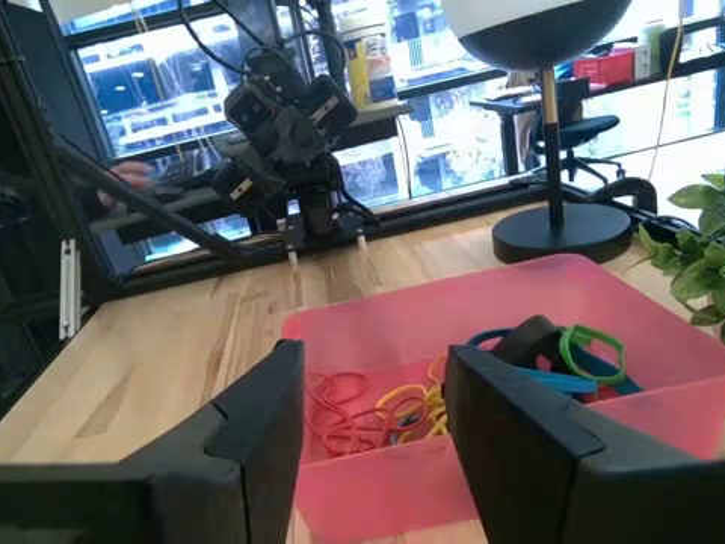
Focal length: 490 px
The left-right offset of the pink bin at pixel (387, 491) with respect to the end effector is 0.018 metres right.
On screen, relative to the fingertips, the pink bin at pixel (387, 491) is lower.
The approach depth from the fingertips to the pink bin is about 0.108 metres.
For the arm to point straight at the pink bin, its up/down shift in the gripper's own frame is 0.144 metres down.
